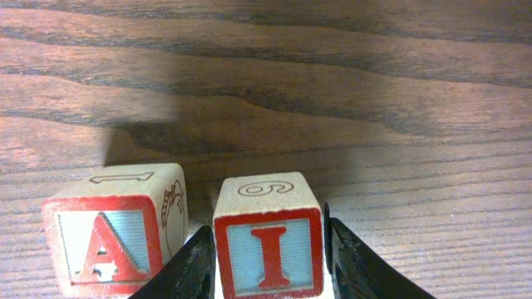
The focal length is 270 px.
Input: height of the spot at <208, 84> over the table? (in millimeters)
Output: 0 millimetres.
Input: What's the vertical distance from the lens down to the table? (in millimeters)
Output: 97 millimetres.
